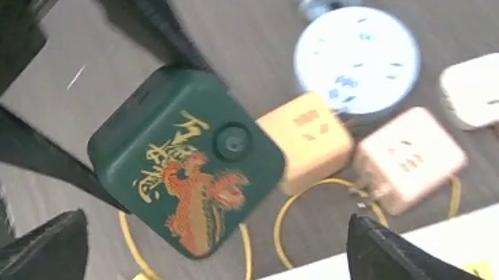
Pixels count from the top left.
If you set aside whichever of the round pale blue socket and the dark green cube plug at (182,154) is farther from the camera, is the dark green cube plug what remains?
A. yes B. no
A.
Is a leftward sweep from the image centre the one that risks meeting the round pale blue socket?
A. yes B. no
B.
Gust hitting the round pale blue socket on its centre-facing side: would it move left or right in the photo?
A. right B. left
A.
